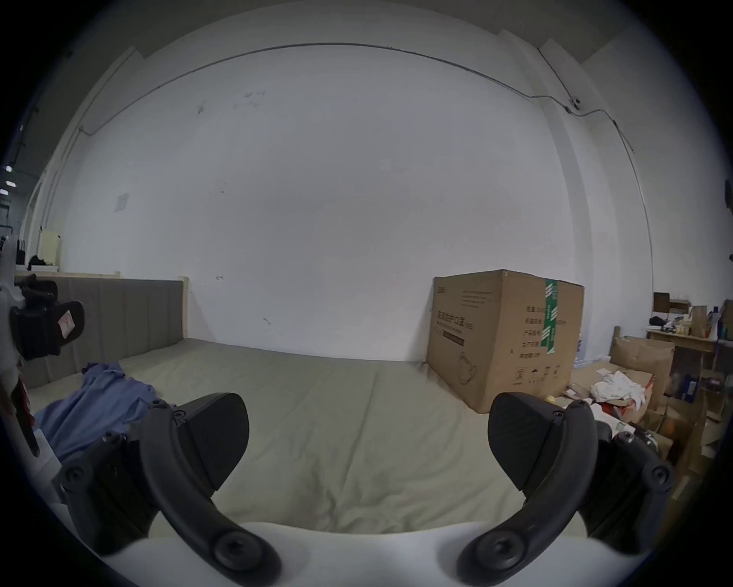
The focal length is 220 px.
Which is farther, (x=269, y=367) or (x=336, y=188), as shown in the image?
(x=336, y=188)

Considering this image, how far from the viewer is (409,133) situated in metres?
1.160

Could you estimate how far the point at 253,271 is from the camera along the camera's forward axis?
1.112 metres

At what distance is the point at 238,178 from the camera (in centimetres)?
108.1

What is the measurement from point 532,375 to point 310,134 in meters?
1.712

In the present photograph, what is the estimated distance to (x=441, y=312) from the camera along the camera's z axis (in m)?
1.077

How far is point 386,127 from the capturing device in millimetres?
1148

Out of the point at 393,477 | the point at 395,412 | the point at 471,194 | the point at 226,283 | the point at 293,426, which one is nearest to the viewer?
the point at 393,477

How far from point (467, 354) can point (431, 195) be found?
0.926 metres

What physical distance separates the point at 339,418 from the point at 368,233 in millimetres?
922

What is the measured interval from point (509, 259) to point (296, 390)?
144.1cm

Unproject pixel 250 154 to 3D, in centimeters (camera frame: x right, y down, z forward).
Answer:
(-75.1, -90.2, 108.1)

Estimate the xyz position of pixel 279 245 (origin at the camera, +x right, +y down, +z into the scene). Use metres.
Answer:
(-0.481, -0.268, 1.122)

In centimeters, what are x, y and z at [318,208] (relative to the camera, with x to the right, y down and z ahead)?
(-26.5, -48.0, 113.5)

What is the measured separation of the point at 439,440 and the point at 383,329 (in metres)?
0.742

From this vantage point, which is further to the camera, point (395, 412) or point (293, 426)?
point (395, 412)

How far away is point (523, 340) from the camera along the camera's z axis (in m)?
0.609

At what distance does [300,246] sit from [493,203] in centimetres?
126.5

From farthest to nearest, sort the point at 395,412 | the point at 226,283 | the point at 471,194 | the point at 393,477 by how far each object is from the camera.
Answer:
1. the point at 471,194
2. the point at 226,283
3. the point at 395,412
4. the point at 393,477

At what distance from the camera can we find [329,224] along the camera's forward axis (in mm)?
1144

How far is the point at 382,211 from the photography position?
3.822 feet

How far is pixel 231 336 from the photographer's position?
1102mm

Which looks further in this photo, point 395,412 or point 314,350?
point 314,350
